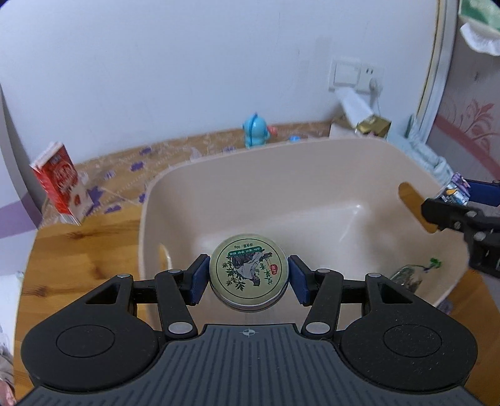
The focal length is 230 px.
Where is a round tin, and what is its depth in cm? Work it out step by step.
Location: (249, 268)
Edges: (209, 272), (288, 272)
Size in pixels = 288 - 209 = 79 px
True size ~ 4.5 cm
Depth = focal length * true size / size in pixels = 230 * 4.5 / 79 = 13.1 cm
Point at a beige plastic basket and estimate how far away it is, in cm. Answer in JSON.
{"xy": [325, 199], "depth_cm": 31.1}
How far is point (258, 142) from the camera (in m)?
0.43
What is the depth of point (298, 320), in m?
0.22
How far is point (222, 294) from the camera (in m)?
0.12
